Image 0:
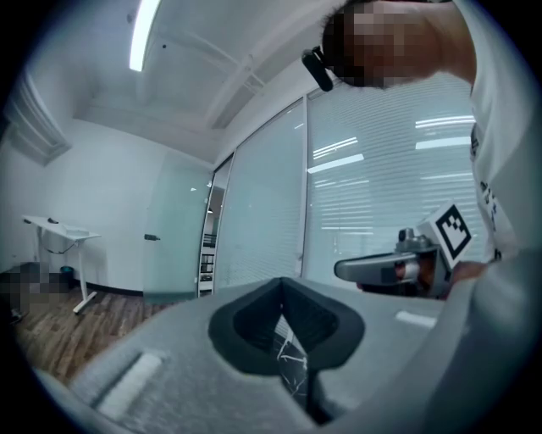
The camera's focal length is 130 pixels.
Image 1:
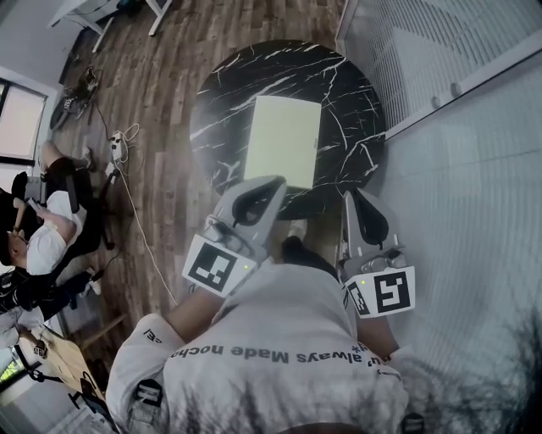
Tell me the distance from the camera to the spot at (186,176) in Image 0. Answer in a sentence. The camera sees the spot at (186,176) in Image 0 at a depth of 6.0 feet.
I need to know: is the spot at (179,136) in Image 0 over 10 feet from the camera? No
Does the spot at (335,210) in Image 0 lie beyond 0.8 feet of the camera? Yes
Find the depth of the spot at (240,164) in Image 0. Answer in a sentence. From the lens, the spot at (240,164) in Image 0 is about 4.3 feet away.
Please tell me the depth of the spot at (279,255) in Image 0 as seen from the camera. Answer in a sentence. The spot at (279,255) in Image 0 has a depth from the camera of 2.3 feet.
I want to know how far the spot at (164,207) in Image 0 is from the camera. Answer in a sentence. Seen from the camera, the spot at (164,207) in Image 0 lies at a depth of 5.2 feet.
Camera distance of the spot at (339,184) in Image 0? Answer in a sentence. By my estimate, the spot at (339,184) in Image 0 is 1.8 feet from the camera.
